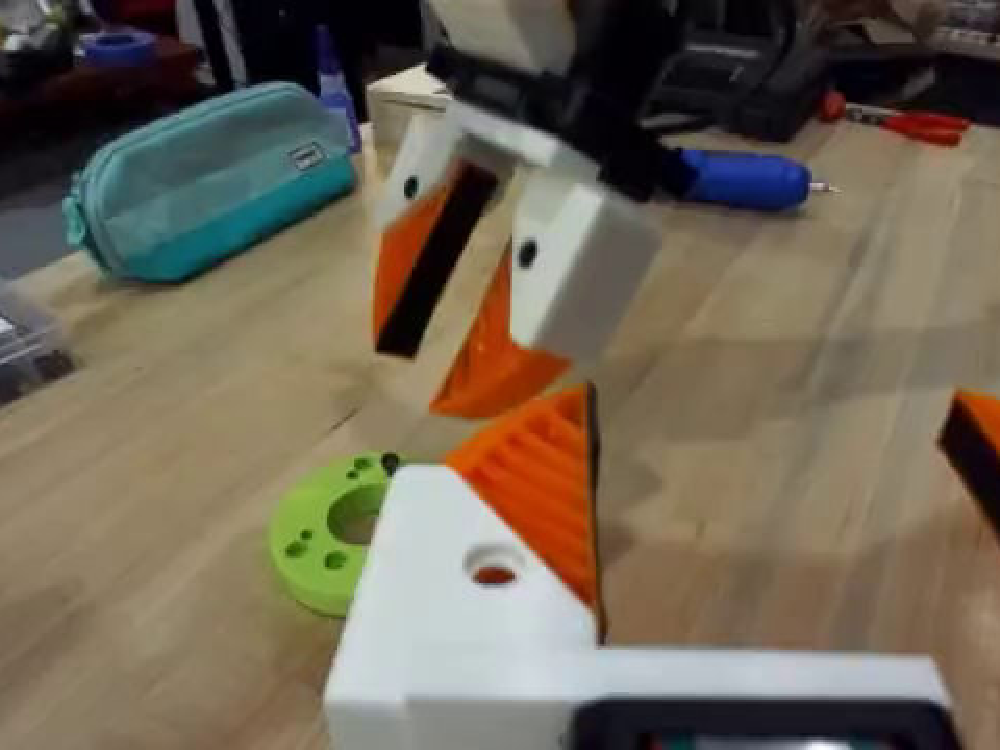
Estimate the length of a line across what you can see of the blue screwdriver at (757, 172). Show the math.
Actual span ≈ 4.5 cm
Opposite edges: (754, 208), (759, 154)
Span in the image = √((759 - 754)² + (208 - 154)²) = 54 px
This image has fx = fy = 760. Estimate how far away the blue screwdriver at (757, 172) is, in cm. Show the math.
Distance = focal length × actual span / span in the image = 760 × 4.5 / 54 = 63.3 cm
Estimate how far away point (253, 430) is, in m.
0.432
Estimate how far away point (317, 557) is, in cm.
33.5
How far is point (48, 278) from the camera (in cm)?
55.9
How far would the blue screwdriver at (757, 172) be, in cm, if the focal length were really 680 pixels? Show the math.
Distance = focal length × actual span / span in the image = 680 × 4.5 / 54 = 56.7 cm
